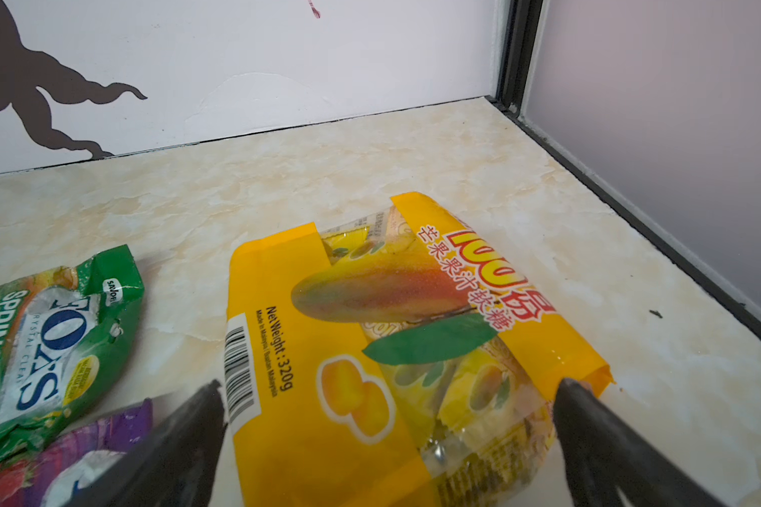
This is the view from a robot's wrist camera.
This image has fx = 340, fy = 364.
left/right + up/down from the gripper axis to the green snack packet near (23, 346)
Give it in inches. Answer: 7.8 in to the left, then 2.4 in down
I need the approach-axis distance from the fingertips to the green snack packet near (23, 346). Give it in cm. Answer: About 7.5 cm
